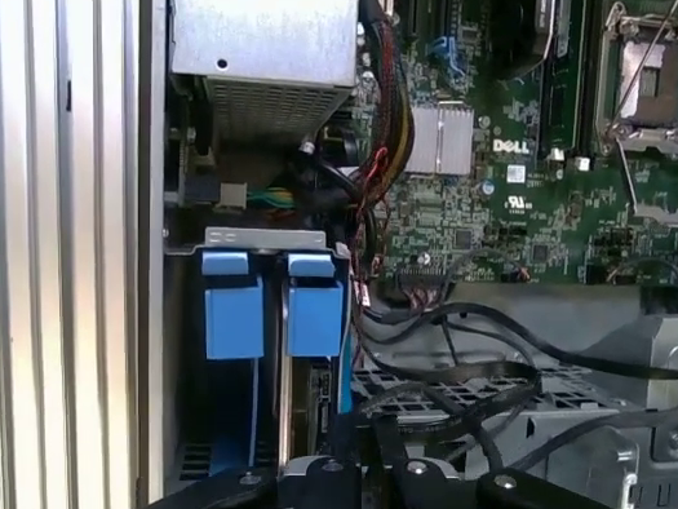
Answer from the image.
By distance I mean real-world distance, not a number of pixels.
d(the point at 335,191, the point at 269,176) ... 5.7 cm
closer to camera (the point at 269,176 vs the point at 277,299) ... the point at 277,299
shallower of the point at 335,191 and the point at 424,102 ... the point at 335,191
the point at 630,200 camera range ... 35.6 cm
Distance (the point at 277,299, the point at 630,200) ... 27.8 cm
foreground pick, the point at 118,239 vs the point at 513,342 ... the point at 118,239
